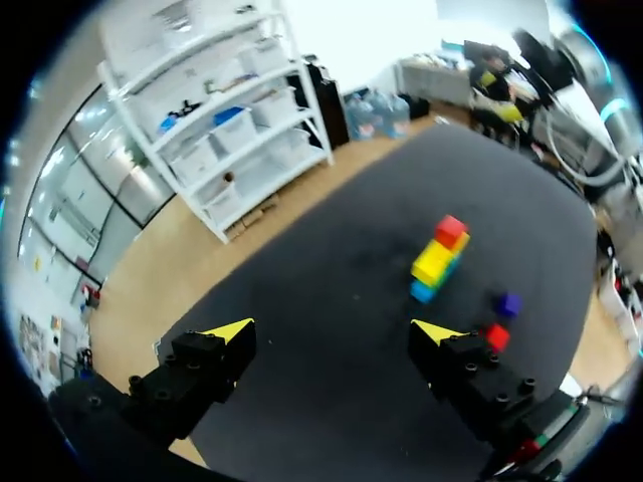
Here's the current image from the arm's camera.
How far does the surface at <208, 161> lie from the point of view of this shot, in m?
approx. 1.10 m
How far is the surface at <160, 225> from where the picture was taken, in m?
approx. 1.97 m
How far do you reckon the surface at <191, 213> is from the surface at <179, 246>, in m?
approx. 0.43 m
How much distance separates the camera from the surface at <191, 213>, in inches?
approx. 74 in
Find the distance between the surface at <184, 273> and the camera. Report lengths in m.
approx. 1.43 m
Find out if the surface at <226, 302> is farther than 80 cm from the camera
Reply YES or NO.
NO
